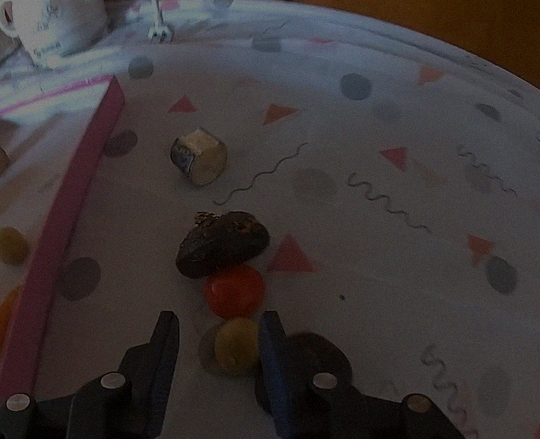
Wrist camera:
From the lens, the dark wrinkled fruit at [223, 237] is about 16 cm away.
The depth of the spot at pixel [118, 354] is 15 cm.
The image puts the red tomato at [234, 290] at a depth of 16 cm.
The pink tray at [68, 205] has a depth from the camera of 19 cm.
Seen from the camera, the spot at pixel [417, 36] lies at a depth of 33 cm.
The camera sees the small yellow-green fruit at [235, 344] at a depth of 14 cm.
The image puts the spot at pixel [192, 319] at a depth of 17 cm.
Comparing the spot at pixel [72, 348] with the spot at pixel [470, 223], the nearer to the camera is the spot at pixel [72, 348].
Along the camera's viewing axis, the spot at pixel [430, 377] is 15 cm out.
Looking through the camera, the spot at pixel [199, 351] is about 15 cm away.
